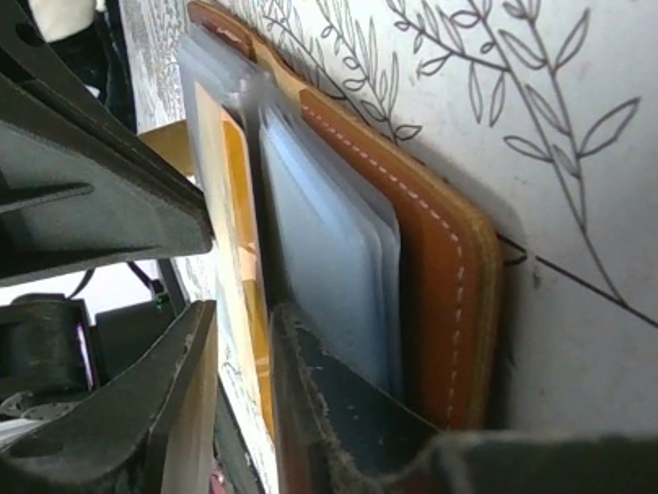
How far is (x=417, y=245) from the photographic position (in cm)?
8.8

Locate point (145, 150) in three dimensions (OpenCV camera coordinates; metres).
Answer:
(-0.051, -0.027, 0.190)

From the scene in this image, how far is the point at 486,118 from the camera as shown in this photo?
3.13 inches

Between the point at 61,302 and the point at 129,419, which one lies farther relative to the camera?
the point at 61,302

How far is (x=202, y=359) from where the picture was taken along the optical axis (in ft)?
0.372

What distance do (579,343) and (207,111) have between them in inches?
4.44

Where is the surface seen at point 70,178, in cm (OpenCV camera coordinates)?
(-7.1, -1.9, 18.5)

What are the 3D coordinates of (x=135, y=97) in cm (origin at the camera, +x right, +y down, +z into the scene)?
(-15.8, -12.2, 55.7)

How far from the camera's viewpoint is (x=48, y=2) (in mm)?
508

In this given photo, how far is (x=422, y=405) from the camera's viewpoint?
9.8cm

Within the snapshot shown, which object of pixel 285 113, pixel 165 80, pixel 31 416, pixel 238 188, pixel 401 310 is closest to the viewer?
pixel 401 310

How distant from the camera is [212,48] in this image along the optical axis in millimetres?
172

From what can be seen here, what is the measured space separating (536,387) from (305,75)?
7.7cm

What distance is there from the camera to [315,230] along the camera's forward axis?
10.8 cm

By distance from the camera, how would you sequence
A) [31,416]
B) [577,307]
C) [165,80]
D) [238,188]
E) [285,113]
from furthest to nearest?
[31,416] → [165,80] → [238,188] → [285,113] → [577,307]

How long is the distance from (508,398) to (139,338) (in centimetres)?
45.7

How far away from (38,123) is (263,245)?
7.9 cm

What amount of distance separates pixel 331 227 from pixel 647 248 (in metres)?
0.047

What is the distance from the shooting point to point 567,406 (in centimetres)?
7.8

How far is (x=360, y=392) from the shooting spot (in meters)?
0.094

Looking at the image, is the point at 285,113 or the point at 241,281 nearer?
the point at 285,113

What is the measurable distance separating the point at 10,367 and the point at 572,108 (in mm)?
474

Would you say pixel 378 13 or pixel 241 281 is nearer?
pixel 378 13
